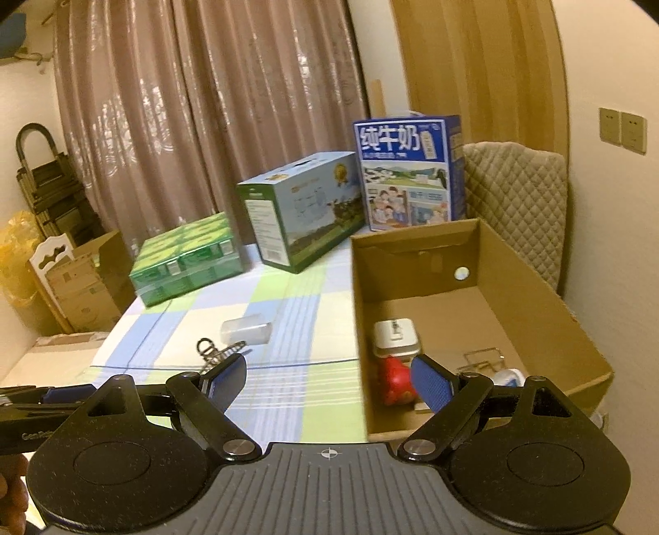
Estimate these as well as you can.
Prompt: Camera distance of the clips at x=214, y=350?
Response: 462 millimetres

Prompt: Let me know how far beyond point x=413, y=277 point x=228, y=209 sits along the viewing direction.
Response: 1022 millimetres

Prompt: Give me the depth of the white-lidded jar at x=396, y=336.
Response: 394 millimetres

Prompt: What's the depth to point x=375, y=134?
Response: 599 millimetres

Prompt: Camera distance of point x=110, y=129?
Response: 1277 millimetres

